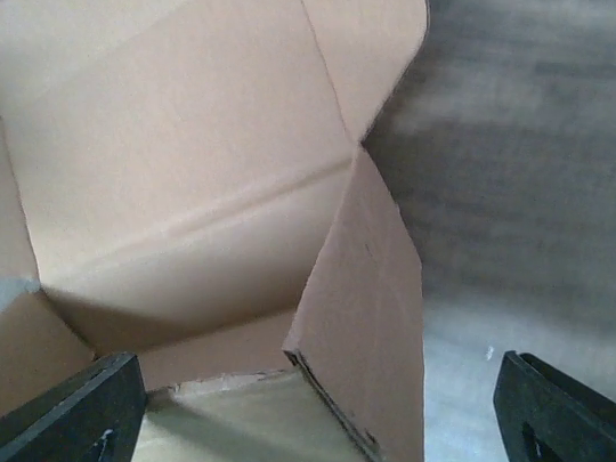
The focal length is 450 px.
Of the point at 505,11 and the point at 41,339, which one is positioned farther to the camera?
the point at 41,339

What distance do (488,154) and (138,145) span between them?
0.482 ft

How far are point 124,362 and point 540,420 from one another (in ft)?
0.257

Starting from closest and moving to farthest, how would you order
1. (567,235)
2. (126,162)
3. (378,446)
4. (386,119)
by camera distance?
(378,446) < (567,235) < (386,119) < (126,162)

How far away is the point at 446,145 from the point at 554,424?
0.112 m

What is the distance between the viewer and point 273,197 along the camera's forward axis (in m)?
0.175

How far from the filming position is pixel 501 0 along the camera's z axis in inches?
6.18

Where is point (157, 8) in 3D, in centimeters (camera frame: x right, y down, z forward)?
(-6.7, -9.9, 19.4)

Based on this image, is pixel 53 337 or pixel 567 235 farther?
pixel 53 337

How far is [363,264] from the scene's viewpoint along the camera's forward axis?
11.4cm

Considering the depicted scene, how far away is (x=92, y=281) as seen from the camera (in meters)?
0.211

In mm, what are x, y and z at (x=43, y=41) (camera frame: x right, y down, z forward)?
(-130, -93, 216)

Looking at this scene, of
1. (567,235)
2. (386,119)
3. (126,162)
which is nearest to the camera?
(567,235)

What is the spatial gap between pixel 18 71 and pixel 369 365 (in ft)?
0.758

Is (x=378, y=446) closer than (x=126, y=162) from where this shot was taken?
Yes

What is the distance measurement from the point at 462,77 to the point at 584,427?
0.131 meters

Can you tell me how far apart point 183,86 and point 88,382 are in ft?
0.474

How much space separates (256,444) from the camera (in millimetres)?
97

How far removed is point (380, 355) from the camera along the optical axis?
105mm

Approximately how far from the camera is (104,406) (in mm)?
80

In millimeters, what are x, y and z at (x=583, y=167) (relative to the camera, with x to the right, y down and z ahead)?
(92, -21, 146)

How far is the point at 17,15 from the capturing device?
22.0 centimetres

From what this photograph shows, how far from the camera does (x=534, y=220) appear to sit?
0.152 m
